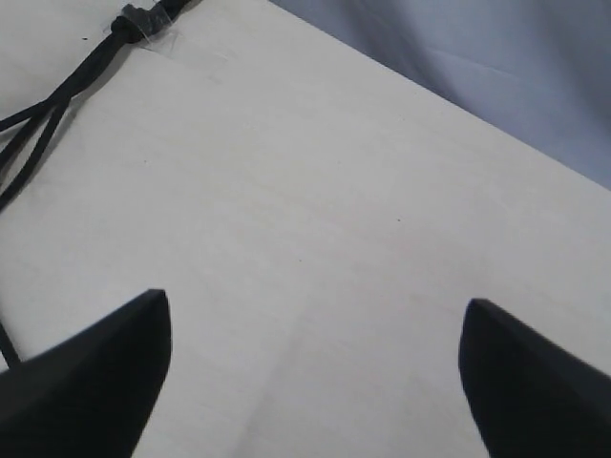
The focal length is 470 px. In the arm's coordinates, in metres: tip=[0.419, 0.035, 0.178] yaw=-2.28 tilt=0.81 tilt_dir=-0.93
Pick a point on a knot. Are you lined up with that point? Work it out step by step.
Knot: at (144, 23)
Spot straight below the gripper: (228, 391)
Gap right in the picture ≈ -0.091 m
Gap up in the picture ≈ 0.281 m
Picture right, in the arm's axes = (cos(yaw), sin(yaw)) = (cos(-2.28), sin(-2.28)) = (-0.651, -0.759)
Picture up, in the arm's axes = (-sin(yaw), cos(yaw)) = (0.759, -0.651)
Move = gap right · picture right + gap up · picture up = -0.091 · (-0.651, -0.759) + 0.281 · (0.759, -0.651) = (0.273, -0.114) m
Goal = tip + move = (0.419, 0.035) + (0.273, -0.114) = (0.692, -0.079) m
Length of the move = √(0.273² + (-0.114)²) = 0.296 m
Lined up (within 0.02 m)? 0.296 ≥ 0.02, so no
